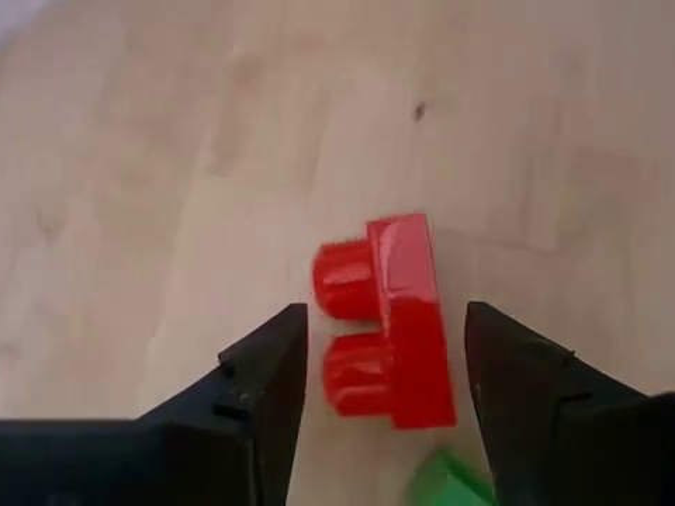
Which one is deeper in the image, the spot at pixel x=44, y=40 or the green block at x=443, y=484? The spot at pixel x=44, y=40
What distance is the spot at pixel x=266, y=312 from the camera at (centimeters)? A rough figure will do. 16cm
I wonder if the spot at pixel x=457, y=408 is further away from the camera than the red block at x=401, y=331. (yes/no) Yes
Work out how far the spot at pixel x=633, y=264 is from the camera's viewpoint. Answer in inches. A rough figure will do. 7in
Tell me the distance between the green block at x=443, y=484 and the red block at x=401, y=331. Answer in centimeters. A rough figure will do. 5cm
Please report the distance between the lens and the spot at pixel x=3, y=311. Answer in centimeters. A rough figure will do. 17cm
